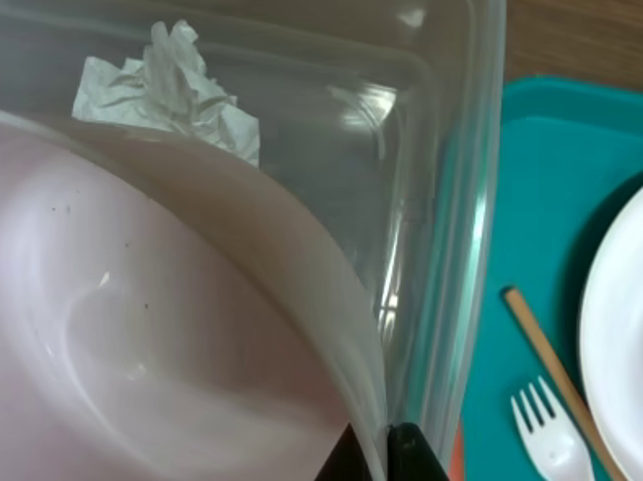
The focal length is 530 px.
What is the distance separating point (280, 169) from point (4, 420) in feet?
0.496

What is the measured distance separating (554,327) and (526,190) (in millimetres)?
66

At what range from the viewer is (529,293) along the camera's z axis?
238mm

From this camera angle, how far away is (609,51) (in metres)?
0.254

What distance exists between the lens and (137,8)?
250 millimetres

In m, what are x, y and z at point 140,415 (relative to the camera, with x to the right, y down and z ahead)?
(-0.044, 0.043, 0.134)

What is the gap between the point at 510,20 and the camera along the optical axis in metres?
0.256

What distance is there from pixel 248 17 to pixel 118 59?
2.35 inches

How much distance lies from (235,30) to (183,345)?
164 mm

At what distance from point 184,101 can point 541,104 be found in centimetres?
16.0

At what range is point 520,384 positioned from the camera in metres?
0.234

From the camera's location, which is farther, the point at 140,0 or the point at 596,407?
the point at 140,0

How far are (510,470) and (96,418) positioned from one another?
0.183 meters

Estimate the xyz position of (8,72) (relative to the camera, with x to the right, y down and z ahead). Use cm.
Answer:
(-13.2, -7.2, 24.4)

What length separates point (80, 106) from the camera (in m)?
0.213

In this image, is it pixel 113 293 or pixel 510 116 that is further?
pixel 510 116

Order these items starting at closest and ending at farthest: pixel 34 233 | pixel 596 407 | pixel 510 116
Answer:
pixel 34 233, pixel 596 407, pixel 510 116

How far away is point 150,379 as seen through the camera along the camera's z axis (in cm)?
13.5

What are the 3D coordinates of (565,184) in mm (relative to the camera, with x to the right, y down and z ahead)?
(118, -27, 244)

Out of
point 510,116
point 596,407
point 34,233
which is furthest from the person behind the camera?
point 510,116

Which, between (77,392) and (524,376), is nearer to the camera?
(77,392)

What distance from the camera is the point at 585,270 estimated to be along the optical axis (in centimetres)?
23.8

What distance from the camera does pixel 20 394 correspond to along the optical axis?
0.128 m
